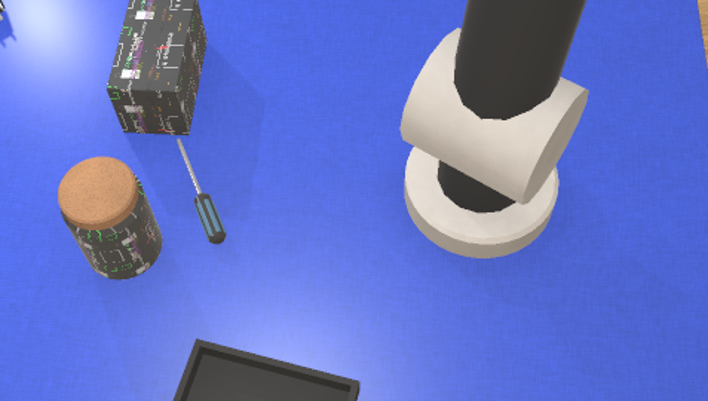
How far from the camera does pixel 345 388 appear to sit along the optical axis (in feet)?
2.513

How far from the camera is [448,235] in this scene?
2.668ft

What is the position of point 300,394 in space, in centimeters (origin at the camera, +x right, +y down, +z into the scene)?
(-4.5, 16.2, 77.1)

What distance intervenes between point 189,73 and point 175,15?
5.8cm

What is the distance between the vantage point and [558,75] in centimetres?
69.5

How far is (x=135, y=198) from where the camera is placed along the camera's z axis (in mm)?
757

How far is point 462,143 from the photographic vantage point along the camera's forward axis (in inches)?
28.57

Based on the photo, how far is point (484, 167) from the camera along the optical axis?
2.388 ft

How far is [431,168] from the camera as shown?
2.769ft

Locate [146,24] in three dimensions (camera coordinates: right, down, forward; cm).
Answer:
(-20.3, -17.2, 88.8)

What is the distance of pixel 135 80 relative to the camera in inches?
33.60
